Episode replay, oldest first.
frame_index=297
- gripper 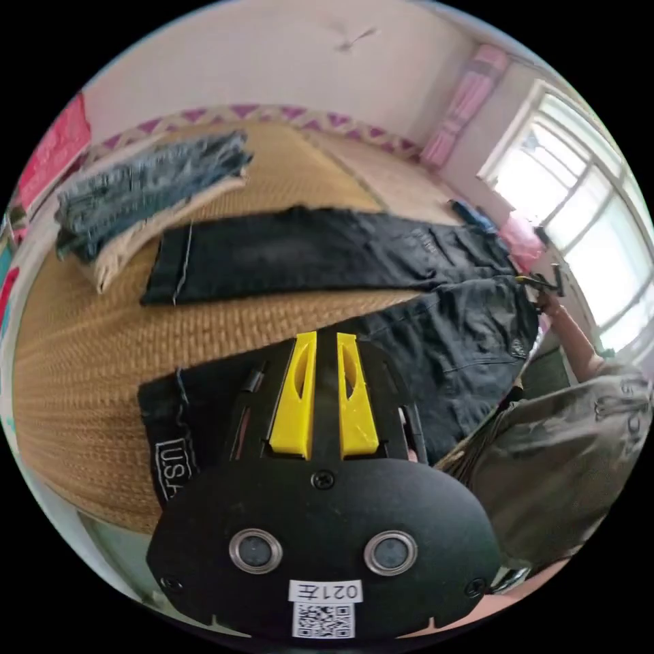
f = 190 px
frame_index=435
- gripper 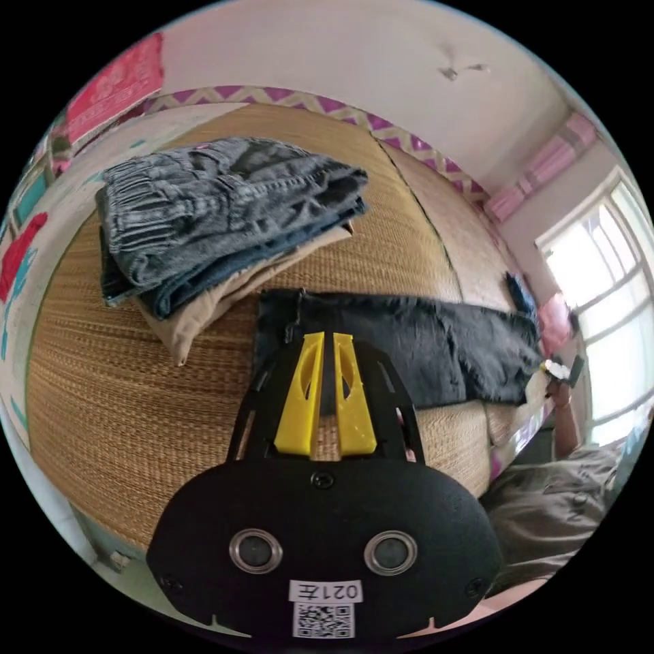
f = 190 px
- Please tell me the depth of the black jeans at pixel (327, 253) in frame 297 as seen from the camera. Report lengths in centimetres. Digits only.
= 38.9
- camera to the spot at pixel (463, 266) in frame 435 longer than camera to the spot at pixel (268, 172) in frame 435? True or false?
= true
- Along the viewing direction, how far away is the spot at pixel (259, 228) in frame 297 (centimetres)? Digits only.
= 37.3
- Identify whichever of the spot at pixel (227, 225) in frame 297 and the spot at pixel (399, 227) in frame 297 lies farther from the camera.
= spot at pixel (399, 227) in frame 297
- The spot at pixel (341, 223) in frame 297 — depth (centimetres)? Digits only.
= 46.1
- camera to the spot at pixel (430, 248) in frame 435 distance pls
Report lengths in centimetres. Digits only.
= 66.3
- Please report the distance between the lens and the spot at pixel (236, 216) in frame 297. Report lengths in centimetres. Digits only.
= 37.1
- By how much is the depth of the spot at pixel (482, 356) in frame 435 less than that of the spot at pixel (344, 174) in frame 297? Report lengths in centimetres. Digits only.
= 14.9
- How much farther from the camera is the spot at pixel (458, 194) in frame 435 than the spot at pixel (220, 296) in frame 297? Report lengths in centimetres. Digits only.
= 146.4
